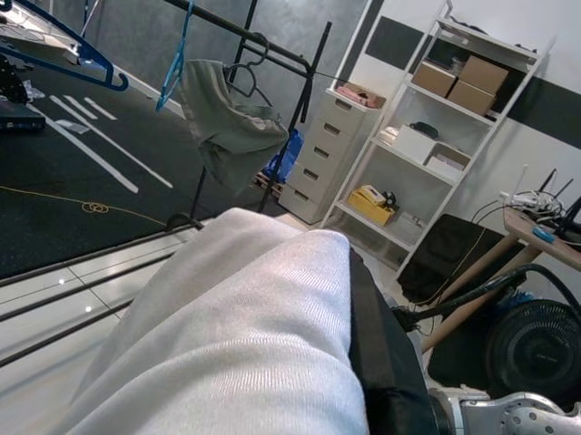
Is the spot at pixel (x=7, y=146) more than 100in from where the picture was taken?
No.
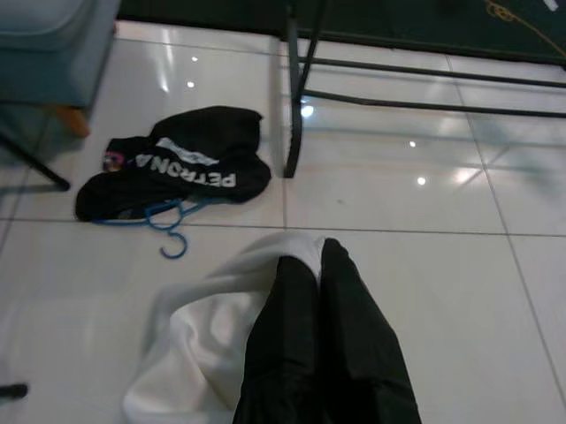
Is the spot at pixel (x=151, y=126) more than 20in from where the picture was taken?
Yes.
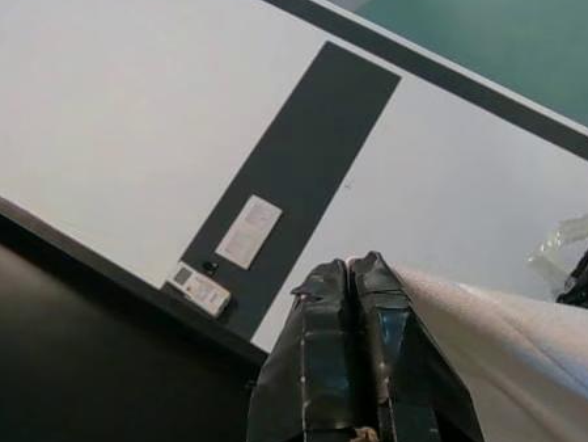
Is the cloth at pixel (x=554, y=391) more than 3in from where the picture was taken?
Yes.
